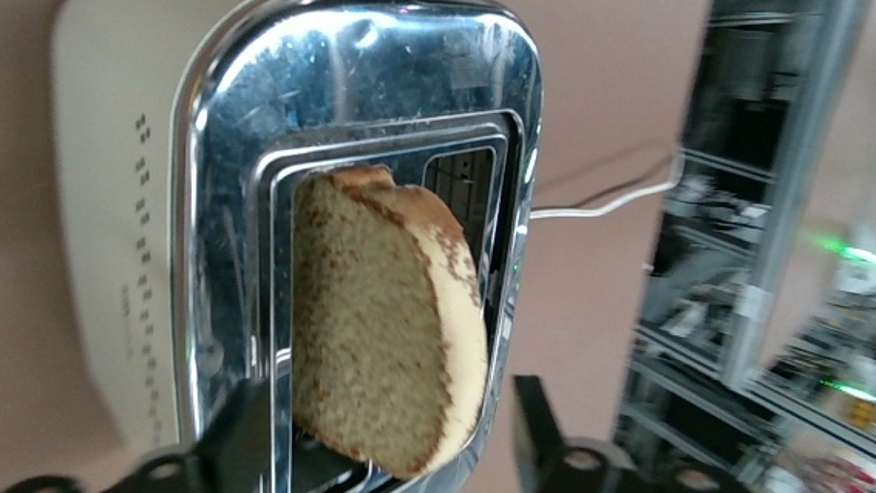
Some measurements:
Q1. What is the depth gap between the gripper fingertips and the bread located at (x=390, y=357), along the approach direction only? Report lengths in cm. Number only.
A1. 1.9

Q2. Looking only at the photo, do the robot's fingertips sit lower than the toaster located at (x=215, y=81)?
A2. Yes

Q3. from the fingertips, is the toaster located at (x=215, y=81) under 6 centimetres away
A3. No

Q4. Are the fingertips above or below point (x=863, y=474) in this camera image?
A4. Above

